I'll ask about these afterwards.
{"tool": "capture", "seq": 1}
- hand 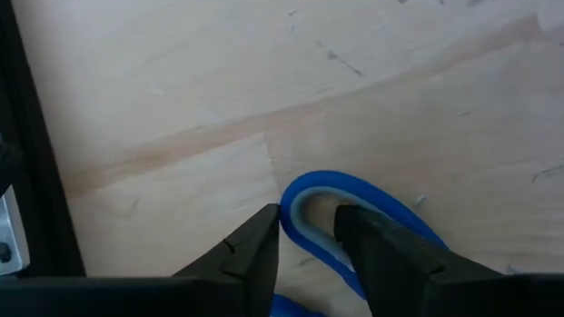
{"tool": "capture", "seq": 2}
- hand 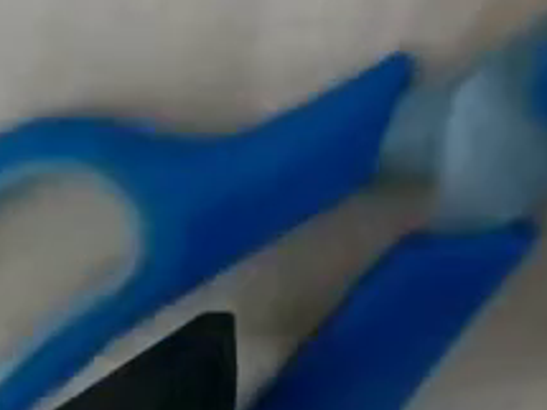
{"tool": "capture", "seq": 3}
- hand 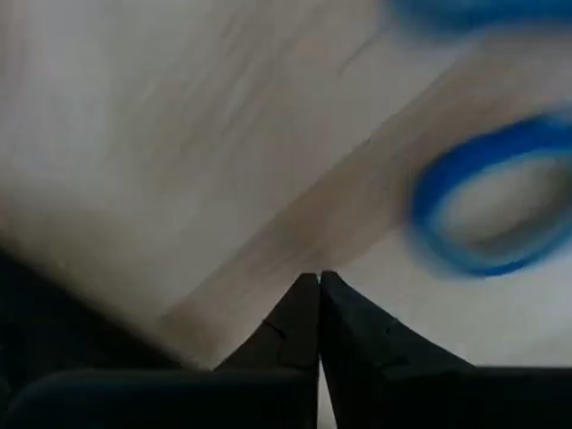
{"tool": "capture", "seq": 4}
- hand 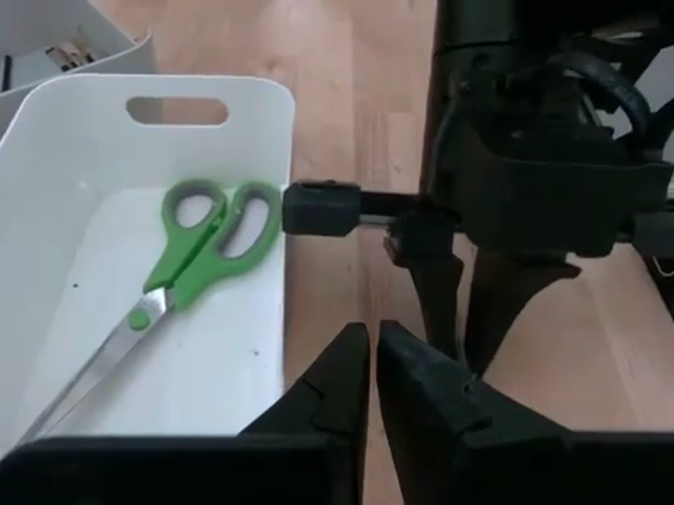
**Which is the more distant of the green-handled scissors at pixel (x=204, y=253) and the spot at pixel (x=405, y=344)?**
The green-handled scissors at pixel (x=204, y=253)

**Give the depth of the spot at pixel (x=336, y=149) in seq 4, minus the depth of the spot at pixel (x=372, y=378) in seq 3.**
0.285 m

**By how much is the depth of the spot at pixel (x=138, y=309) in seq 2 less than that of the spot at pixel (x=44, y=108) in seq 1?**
0.026 m

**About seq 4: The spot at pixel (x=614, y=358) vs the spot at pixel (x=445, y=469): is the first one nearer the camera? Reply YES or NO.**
NO

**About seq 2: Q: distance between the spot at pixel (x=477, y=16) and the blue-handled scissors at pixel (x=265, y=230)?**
0.036 m

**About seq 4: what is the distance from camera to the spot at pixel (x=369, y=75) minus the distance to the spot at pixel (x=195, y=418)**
0.201 m

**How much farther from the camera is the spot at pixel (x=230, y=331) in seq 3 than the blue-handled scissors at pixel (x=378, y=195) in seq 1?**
0.045 m

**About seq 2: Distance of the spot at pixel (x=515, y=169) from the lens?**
0.093 m

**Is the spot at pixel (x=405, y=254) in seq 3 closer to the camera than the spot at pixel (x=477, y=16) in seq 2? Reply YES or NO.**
NO

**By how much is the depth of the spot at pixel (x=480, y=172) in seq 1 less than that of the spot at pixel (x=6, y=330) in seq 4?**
0.122 m

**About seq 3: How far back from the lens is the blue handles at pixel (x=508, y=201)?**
0.111 m

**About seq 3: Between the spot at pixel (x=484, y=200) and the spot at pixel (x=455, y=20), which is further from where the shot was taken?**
The spot at pixel (x=484, y=200)

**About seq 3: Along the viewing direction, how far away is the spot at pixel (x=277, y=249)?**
0.117 m

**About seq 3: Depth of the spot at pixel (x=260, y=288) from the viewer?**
0.123 m

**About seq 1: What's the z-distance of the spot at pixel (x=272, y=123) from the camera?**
0.101 m

